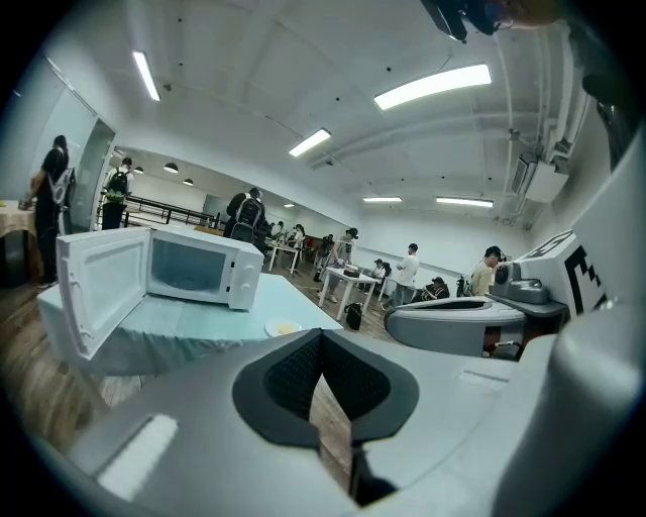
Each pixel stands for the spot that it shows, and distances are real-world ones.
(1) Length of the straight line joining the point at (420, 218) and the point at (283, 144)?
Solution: Somewhere around 4.83 meters.
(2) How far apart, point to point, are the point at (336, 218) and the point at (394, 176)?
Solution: Close to 2.54 meters.
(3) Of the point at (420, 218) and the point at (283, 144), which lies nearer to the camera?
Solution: The closer one is the point at (283, 144).
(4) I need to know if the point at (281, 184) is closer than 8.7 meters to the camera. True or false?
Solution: true
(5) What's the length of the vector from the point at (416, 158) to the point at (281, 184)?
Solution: Roughly 3.59 meters.
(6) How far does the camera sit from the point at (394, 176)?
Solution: Somewhere near 3.62 meters.
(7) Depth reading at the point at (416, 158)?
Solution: Roughly 2.64 meters from the viewpoint.
